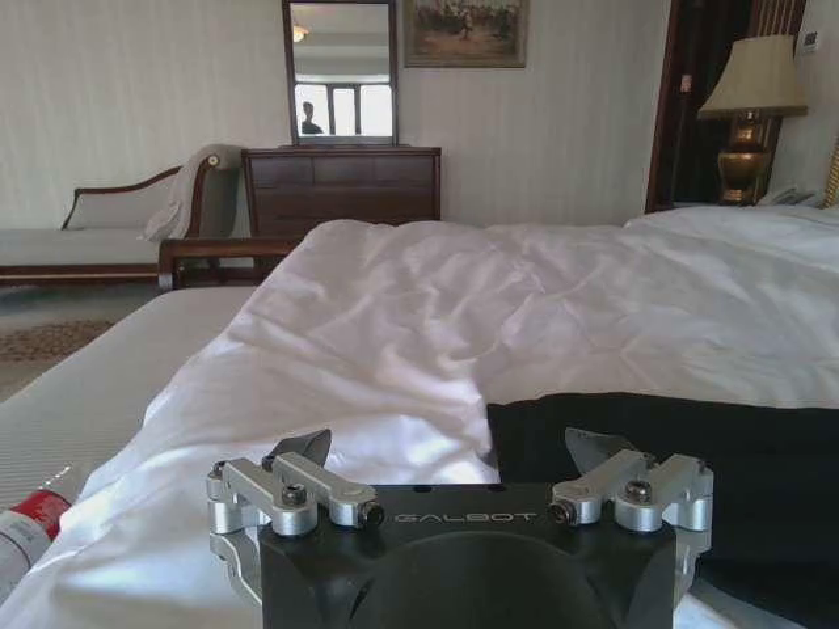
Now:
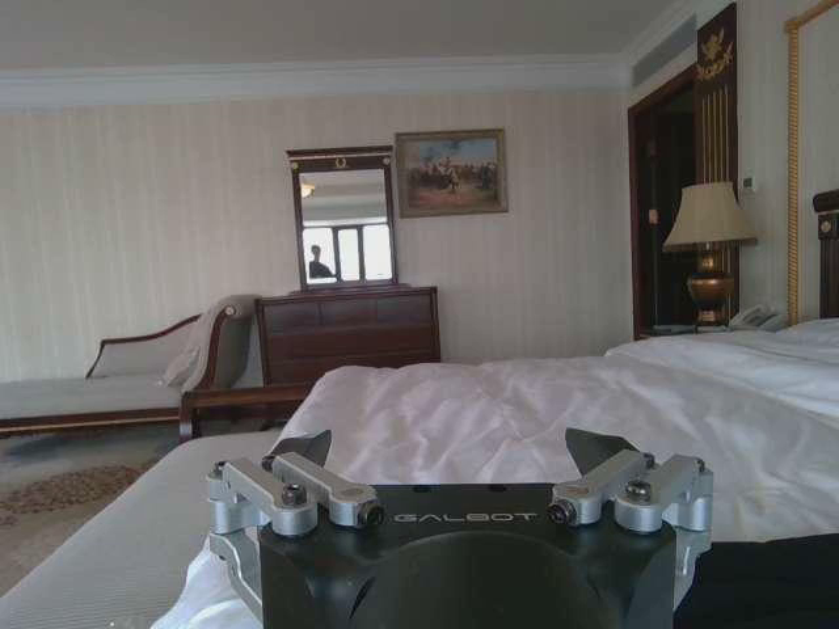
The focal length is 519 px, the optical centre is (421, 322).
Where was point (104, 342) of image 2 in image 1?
[79, 191]
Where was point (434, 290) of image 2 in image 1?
[437, 151]
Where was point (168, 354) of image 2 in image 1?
[149, 208]
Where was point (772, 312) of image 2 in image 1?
[808, 192]
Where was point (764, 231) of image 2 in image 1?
[818, 99]
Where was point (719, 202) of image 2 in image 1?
[773, 60]
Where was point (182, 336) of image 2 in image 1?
[163, 189]
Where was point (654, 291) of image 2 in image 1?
[673, 169]
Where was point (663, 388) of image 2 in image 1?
[703, 254]
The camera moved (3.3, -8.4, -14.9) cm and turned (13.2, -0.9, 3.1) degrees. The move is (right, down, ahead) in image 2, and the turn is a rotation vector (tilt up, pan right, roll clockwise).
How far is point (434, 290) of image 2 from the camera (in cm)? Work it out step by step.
Same point in image 1: (437, 151)
Lens distortion: small
With the camera's turn undone = (437, 151) rotated by (-13.2, 0.9, -3.1) degrees = (439, 275)
Parallax in y = 275 - 290 = -15 px
Pixels from centre = 275 - 322 = -47 px
Depth = (focal length × move down - pixels from centre × move ahead) / parallax = (519 × (-8.4) - (-47) × (-14.9)) / (-15) = (-4359.6 - 700.3) / (-15) = -5059.9 / (-15) = 337.3 cm
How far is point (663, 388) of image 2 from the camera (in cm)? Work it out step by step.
Same point in image 1: (703, 254)
Lens distortion: small
With the camera's turn undone = (703, 254) rotated by (-13.2, 0.9, -3.1) degrees = (711, 359)
Parallax in x = 711 - 663 = 48 px
Pixels from centre = 711 - 421 = 290 px
Depth = (focal length × move right - pixels from centre × move ahead) / parallax = (519 × 3.3 - 290 × (-14.9)) / 48 = (1712.7 - (-4321)) / 48 = 6033.7 / 48 = 125.7 cm
